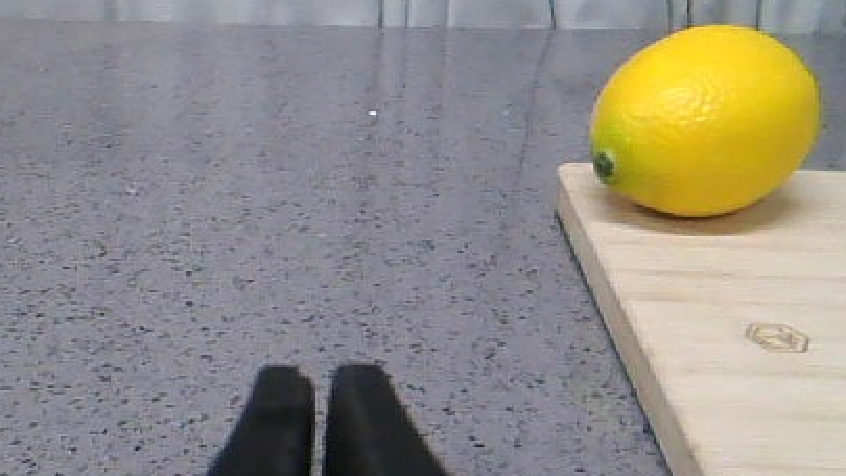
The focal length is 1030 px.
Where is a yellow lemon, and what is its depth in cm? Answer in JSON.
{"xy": [705, 120], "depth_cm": 34.6}
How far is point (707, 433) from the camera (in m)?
0.253
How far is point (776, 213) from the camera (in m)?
0.385
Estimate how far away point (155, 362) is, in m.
0.315
